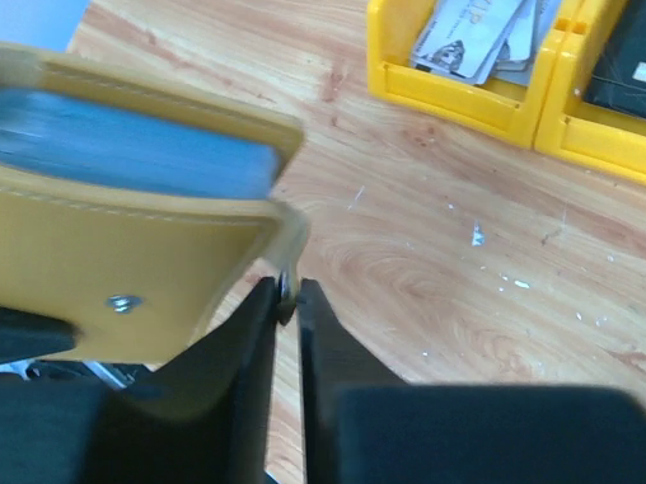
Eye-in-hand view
Q1. How far does the tan leather sit to either side of the jaws?
A1. left by 4.9 centimetres

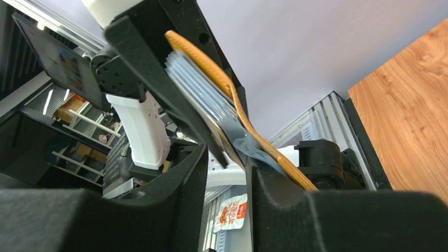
Q2. How far does the tan leather sit to either side of the jaws?
A2. left by 2.7 centimetres

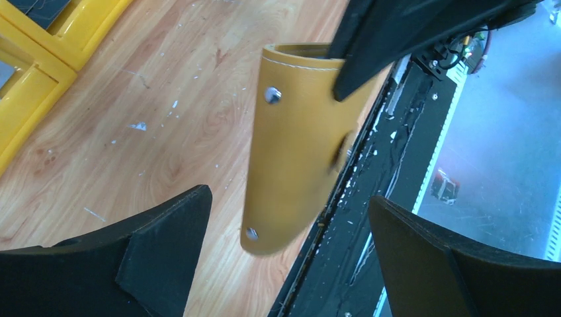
Q3. How far does the tan leather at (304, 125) sit to either side of the jaws?
A3. right by 0.8 centimetres

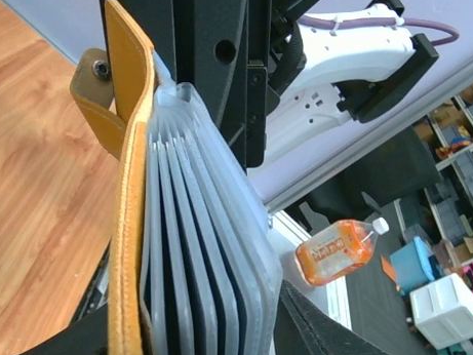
Q4. How far does the tan leather at (125, 255) sit to either side of the jaws?
A4. left by 1.5 centimetres

